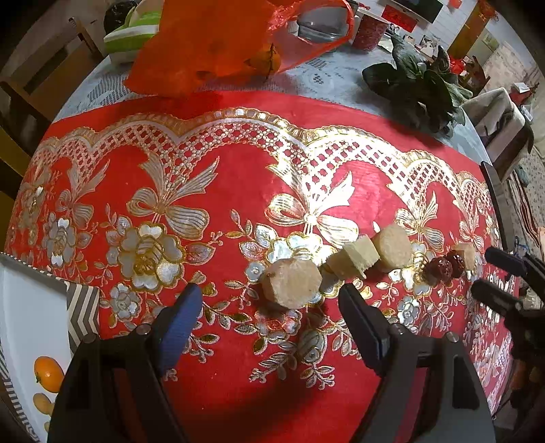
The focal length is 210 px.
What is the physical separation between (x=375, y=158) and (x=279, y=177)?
0.097 meters

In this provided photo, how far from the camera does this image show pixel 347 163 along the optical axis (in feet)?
0.534

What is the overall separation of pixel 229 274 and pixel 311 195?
80 millimetres

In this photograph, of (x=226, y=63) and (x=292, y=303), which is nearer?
(x=292, y=303)

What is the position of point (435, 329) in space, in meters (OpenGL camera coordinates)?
(0.147, -0.089, -0.128)

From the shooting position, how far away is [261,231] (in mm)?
138

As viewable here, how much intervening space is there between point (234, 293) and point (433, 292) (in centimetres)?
16.8

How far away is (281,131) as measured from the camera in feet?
0.539

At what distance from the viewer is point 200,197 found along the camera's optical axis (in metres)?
0.140

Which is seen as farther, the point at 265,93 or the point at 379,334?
the point at 265,93

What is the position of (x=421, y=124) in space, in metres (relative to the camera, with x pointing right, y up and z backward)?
(0.198, 0.139, -0.198)

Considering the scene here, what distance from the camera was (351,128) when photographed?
177 mm

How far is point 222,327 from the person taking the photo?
11.7 cm

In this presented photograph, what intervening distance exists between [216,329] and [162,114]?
19.0cm

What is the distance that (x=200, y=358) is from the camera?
10.9 centimetres

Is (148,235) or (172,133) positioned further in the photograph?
(172,133)

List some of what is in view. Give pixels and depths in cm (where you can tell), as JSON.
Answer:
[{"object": "red gold-patterned cloth", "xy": [221, 191], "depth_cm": 14.3}, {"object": "small orange fruit", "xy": [48, 373]}, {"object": "pale beige peeled chunk", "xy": [292, 283], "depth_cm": 11.1}]

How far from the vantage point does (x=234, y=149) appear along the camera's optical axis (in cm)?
15.4
